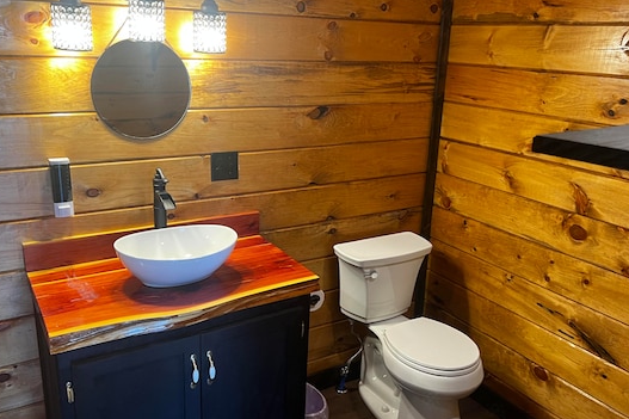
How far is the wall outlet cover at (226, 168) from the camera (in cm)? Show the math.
Endpoints: (224, 152), (224, 181)
Real span ≈ 11.0 cm
Span in pixels = 181 - 152 = 29 px
Focal length ≈ 580 px
Distance = focal length × real span / span in pixels = 580 × 11.0 / 29 = 220.0 cm
